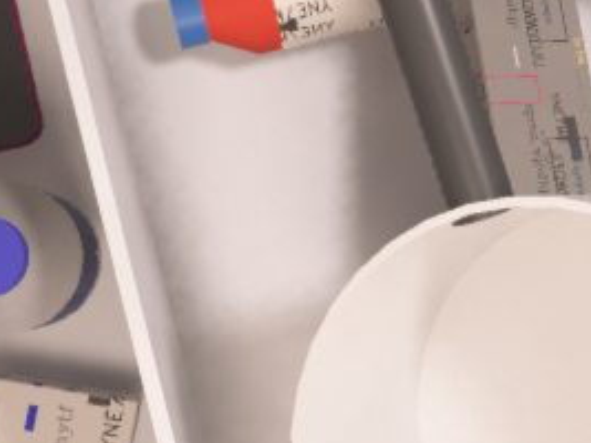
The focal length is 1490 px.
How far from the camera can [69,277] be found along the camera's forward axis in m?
0.593

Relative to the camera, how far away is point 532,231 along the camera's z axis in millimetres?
545

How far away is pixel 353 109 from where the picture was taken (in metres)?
0.691

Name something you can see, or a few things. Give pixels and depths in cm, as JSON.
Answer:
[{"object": "pot", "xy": [547, 377], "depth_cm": 54.5}]

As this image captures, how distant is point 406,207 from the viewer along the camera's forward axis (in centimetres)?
69.0

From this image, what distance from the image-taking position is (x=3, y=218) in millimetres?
573

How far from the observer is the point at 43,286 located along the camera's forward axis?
0.582 m

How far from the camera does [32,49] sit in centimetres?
69.0
